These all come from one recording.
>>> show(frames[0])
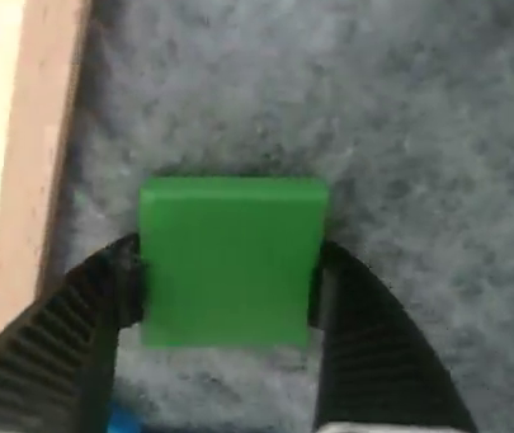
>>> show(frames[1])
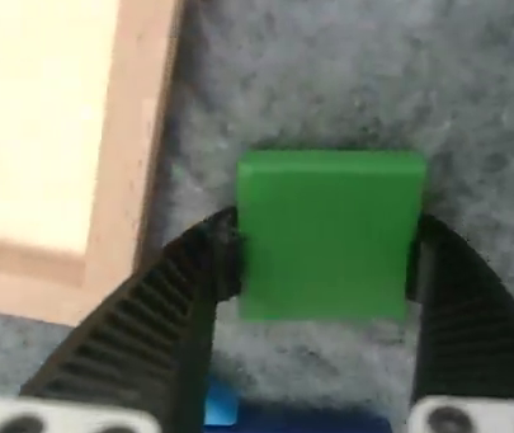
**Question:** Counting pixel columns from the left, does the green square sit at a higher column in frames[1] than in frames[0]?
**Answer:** yes

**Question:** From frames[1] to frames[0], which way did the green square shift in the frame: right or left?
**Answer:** left

